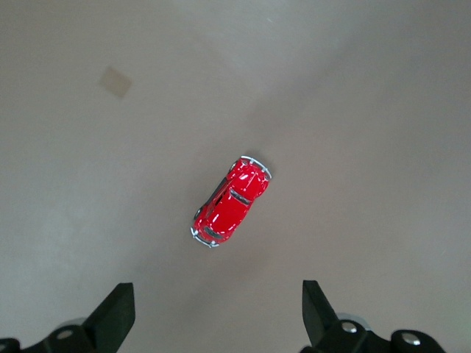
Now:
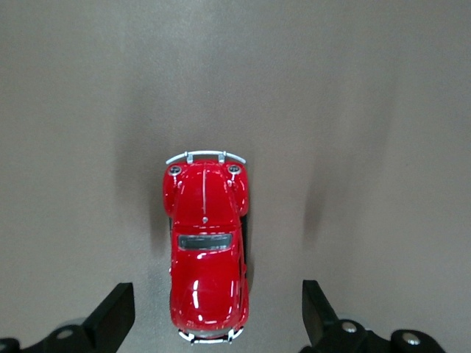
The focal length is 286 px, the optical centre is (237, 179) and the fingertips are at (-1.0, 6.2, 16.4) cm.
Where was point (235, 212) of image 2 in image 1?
[256, 195]
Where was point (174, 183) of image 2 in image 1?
[242, 168]
